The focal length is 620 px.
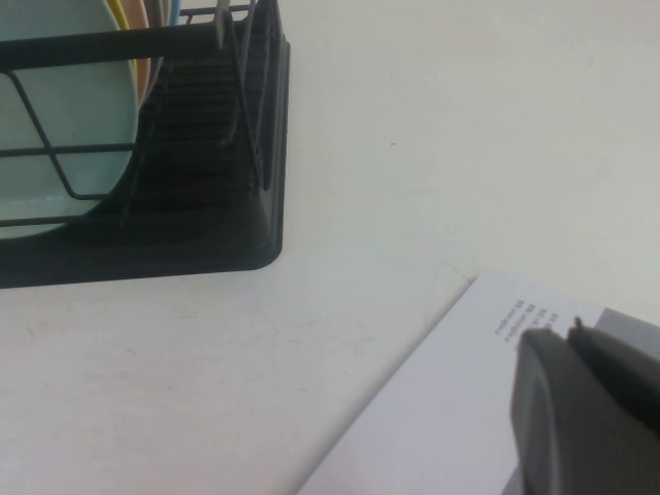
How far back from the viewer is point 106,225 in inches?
12.96

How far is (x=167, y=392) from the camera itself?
28.0 cm

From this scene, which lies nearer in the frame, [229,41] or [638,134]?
[229,41]

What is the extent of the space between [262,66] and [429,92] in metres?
0.123

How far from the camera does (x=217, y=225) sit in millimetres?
329

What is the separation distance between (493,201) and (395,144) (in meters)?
0.081

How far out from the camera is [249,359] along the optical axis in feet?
0.956

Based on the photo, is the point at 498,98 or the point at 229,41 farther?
the point at 498,98

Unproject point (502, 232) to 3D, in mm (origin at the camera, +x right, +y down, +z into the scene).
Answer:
(102, -12, 353)

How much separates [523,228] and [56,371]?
0.255 m

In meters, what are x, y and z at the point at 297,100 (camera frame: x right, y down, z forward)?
(-0.018, -0.115, 0.463)

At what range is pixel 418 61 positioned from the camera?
0.491m

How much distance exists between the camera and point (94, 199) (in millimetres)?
328

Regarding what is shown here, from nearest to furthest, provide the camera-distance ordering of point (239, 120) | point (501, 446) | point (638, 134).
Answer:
point (501, 446)
point (239, 120)
point (638, 134)

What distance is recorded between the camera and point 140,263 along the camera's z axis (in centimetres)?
33.4

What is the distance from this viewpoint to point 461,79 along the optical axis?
18.52 inches

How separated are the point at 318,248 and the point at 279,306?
4.8 centimetres

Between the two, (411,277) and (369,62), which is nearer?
(411,277)

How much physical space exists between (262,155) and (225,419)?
174mm

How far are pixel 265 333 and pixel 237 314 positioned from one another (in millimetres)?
20

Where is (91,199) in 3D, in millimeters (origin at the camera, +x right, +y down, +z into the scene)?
(-121, -29, 328)

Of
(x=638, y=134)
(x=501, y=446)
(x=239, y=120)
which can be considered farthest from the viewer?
(x=638, y=134)

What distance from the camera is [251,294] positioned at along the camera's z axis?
1.058ft
